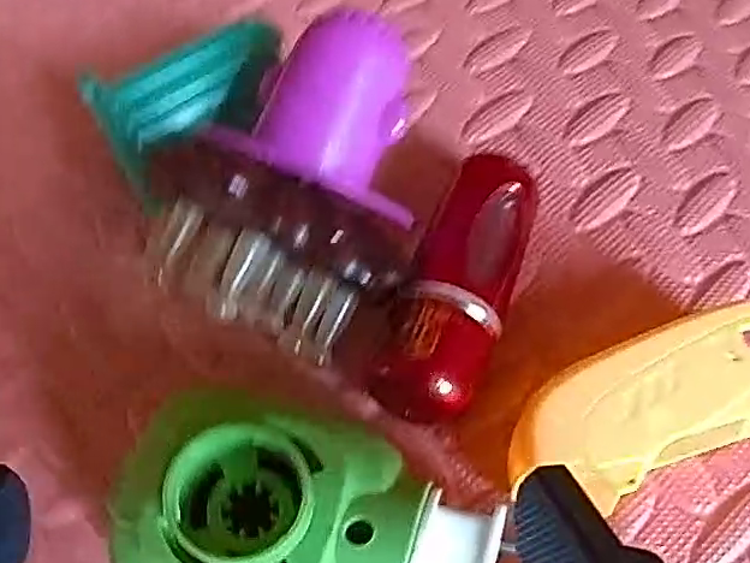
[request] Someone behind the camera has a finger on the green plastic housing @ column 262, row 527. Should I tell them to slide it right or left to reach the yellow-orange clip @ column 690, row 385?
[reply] Right
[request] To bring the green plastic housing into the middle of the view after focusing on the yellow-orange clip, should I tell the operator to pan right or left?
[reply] Left
